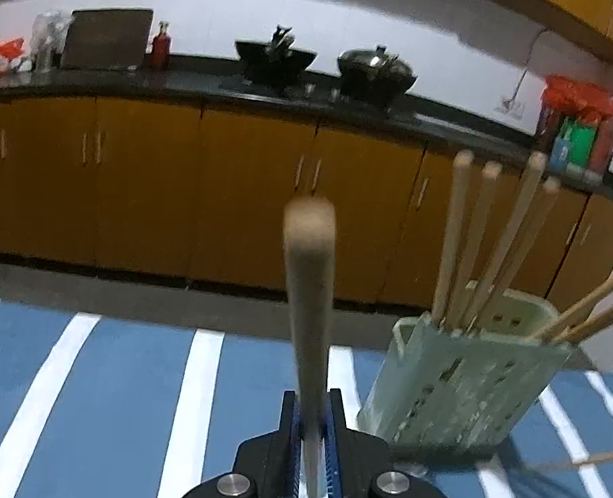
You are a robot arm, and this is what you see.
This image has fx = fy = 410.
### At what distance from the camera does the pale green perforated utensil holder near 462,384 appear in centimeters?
26.9 cm

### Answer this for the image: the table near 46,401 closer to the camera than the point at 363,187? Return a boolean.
True

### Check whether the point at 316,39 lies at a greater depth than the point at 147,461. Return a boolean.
True

